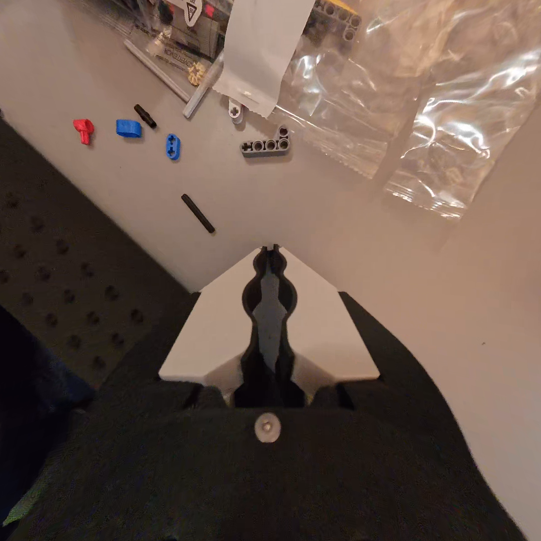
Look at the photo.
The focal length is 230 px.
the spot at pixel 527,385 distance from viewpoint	15 cm
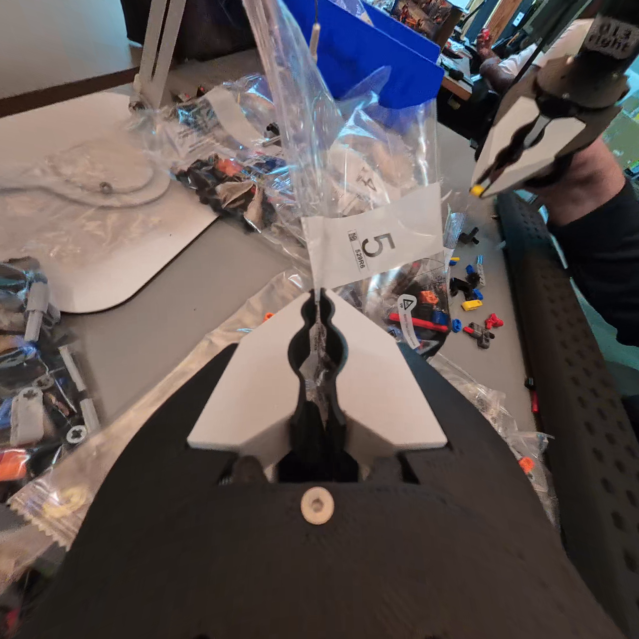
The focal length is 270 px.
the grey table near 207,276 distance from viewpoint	20 cm
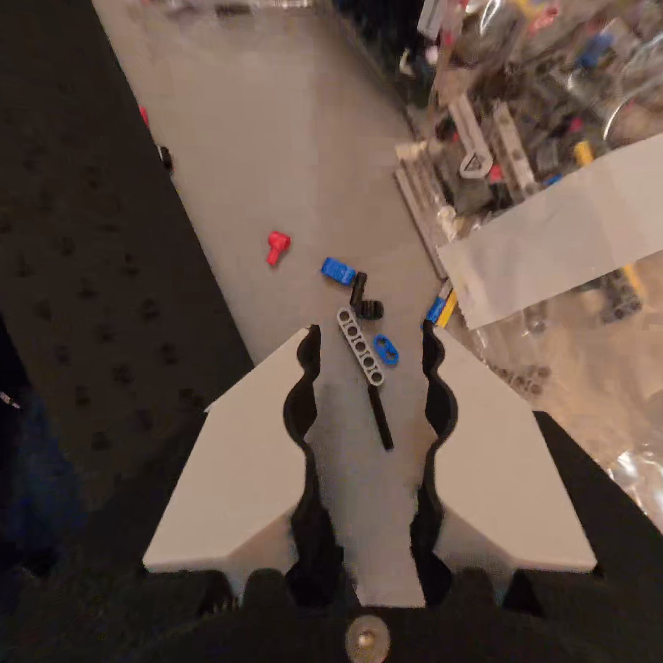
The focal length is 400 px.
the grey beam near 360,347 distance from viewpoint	19 cm
